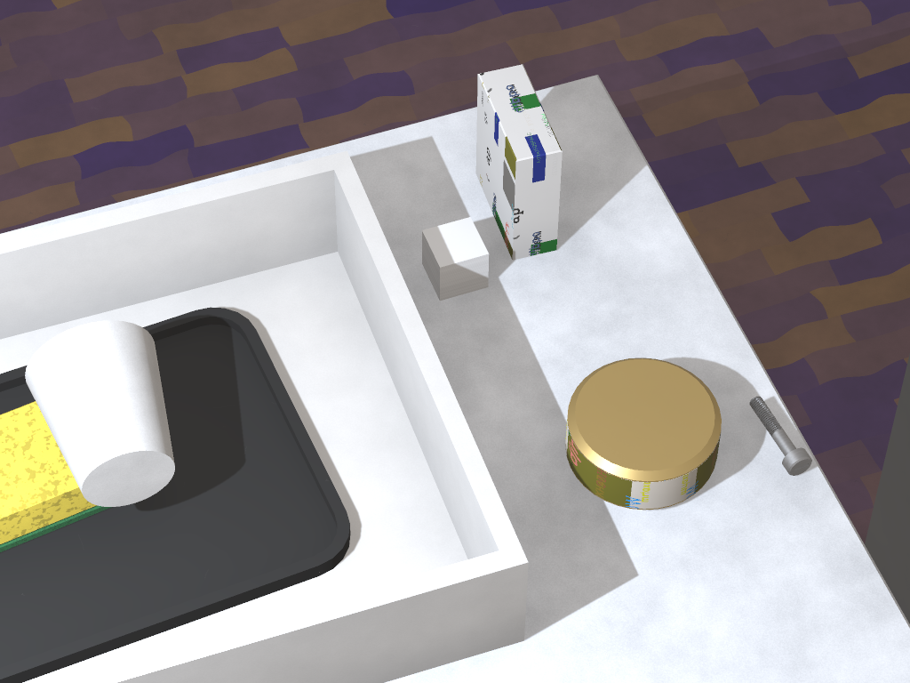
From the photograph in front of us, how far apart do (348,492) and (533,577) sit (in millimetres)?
115

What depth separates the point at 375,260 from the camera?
1.413 meters

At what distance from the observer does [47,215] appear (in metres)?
2.492

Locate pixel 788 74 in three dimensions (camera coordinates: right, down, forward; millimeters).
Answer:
(344, -275, 2620)

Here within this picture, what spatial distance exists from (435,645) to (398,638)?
0.026m

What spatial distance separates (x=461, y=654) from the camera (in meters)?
1.336

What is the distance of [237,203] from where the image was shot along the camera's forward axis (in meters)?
1.448

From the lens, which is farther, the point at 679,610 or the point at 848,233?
the point at 848,233

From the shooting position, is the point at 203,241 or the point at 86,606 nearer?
the point at 86,606

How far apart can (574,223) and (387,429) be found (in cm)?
19.2

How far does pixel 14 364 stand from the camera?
1457 mm

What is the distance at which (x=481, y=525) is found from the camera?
1.319 meters

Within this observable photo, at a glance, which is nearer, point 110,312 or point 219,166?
point 110,312

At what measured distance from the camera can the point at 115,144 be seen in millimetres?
2552

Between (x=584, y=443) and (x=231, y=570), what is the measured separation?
0.667 ft

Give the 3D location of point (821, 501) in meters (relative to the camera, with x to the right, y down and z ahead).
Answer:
(0.203, 0.088, 1.404)

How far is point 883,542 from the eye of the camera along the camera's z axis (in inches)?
85.91
